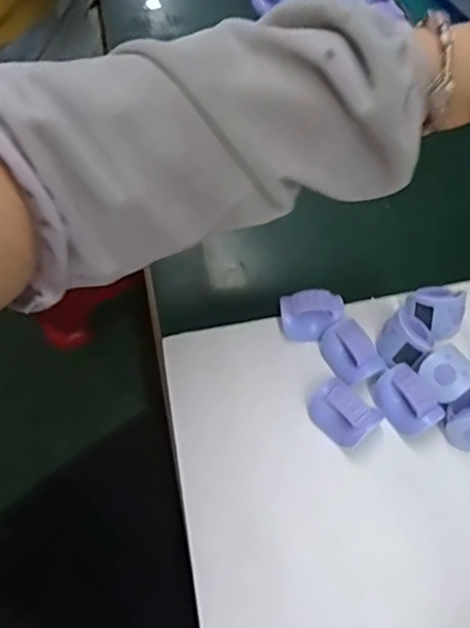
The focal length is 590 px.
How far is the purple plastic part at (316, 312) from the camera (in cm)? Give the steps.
Endpoints: (280, 314), (344, 314)
Physical size ≈ 4.2 cm
Apparent size = 344 − 280 = 64 px
Distance from the camera = focal length × physical size ÷ apparent size = 590 × 4.2 ÷ 64 = 38.7 cm
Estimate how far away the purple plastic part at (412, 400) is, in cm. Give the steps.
Endpoints: (385, 371), (428, 429)
Physical size ≈ 4.4 cm
Apparent size = √((428 − 385)² + (429 − 371)²) = 72 px
Distance from the camera = focal length × physical size ÷ apparent size = 590 × 4.4 ÷ 72 = 36.1 cm
